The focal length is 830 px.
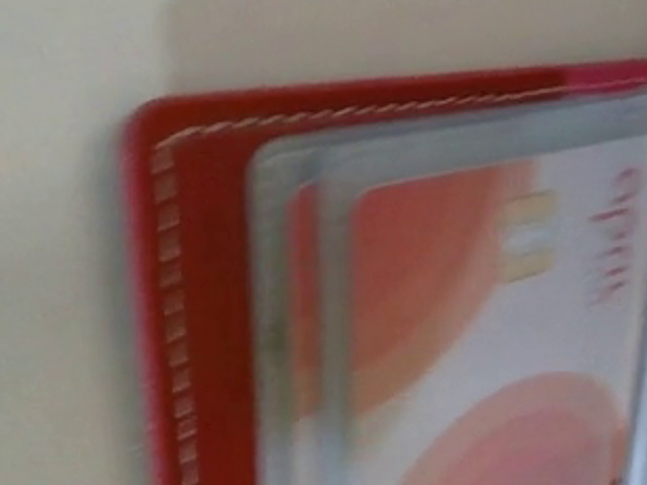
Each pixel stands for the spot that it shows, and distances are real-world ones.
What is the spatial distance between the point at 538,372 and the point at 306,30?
58mm

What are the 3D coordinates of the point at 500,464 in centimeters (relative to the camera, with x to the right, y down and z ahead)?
(2.6, 3.2, 11.7)

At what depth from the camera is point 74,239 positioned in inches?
3.35

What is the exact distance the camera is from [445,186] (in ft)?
0.321

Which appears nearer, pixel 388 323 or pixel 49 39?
pixel 49 39

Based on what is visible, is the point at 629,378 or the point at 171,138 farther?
the point at 629,378

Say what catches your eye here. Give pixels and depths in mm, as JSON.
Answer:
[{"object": "red-and-white credit card", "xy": [500, 378], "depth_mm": 112}]

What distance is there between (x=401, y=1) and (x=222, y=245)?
0.116 ft

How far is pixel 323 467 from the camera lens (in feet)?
0.329

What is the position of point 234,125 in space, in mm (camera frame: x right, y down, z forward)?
(-9, -12, 85)

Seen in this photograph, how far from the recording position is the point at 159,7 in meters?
0.083

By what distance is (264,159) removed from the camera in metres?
0.086

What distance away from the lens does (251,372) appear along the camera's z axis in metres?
0.092

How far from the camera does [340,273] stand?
94 mm

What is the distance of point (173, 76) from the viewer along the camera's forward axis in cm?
8.5

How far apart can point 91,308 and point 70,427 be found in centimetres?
1.3

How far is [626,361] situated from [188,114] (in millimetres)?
81
